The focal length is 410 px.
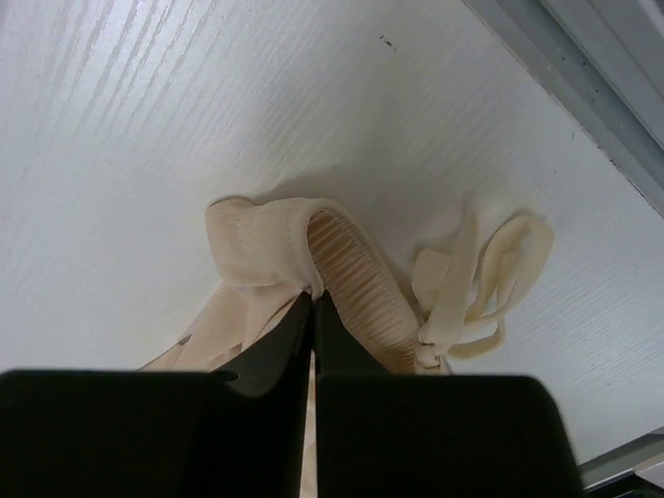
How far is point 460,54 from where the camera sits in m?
0.13

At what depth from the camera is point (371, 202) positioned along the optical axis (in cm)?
16.1

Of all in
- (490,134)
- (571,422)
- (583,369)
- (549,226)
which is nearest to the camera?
(490,134)

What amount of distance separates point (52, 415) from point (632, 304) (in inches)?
9.70

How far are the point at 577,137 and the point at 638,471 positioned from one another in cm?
30.9

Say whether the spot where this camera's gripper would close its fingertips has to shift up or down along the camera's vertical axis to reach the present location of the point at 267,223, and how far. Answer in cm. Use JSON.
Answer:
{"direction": "up", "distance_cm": 2.8}

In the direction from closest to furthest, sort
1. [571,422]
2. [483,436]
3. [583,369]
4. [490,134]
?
[483,436] → [490,134] → [583,369] → [571,422]

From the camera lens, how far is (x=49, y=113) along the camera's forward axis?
0.13 m

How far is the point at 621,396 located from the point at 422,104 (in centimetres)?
23.9

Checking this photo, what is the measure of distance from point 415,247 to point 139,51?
123 mm

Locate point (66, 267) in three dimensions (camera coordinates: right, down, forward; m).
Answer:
(-0.113, 0.005, 0.171)

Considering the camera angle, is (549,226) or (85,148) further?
(549,226)

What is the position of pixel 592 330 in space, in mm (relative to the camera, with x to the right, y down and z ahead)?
(139, 40, 215)

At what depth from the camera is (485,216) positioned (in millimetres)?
167

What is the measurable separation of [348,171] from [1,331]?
18.1cm

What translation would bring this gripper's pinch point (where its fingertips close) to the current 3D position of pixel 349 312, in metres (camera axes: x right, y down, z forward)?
(0.013, 0.008, 0.025)

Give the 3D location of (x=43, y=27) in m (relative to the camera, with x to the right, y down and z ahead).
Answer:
(-0.086, -0.068, 0.119)

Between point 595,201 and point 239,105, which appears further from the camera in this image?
point 595,201

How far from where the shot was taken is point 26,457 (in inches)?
1.16

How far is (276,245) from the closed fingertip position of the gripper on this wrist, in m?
0.03

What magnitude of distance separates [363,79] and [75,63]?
0.09m

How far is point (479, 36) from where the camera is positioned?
0.13 metres

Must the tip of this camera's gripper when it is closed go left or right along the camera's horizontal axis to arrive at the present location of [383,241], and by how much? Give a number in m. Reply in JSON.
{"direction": "right", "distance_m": 0.028}

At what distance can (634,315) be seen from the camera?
0.21 m

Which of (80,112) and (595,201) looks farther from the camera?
(595,201)

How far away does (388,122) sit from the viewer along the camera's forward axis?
0.14m

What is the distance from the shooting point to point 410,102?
0.14 meters
